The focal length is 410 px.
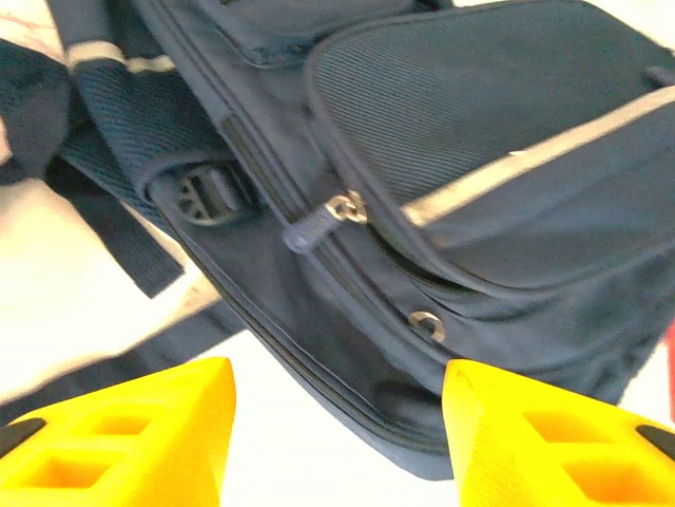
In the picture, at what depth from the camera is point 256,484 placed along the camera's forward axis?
231 mm

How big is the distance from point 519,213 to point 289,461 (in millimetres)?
187

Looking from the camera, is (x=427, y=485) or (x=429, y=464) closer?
(x=429, y=464)

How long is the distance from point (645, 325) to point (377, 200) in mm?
167

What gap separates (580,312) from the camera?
0.187 m

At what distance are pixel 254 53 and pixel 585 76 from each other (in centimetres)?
17.5

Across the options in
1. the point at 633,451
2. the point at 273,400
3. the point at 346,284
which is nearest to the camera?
the point at 633,451

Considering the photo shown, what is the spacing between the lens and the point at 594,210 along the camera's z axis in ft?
0.584

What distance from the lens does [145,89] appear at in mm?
216

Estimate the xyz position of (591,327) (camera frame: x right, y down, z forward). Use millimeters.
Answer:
(119, 35, 190)

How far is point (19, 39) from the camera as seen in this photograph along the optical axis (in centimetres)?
23.7

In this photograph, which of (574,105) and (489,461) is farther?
(574,105)

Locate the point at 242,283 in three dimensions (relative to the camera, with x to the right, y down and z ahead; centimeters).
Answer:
(-4.7, 1.6, 20.5)

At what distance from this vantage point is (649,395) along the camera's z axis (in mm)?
366

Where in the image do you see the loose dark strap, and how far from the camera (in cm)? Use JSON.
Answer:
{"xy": [127, 254], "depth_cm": 23.4}

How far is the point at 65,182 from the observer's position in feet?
0.748

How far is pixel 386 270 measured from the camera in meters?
0.177

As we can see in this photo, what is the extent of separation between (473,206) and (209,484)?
13.2 cm
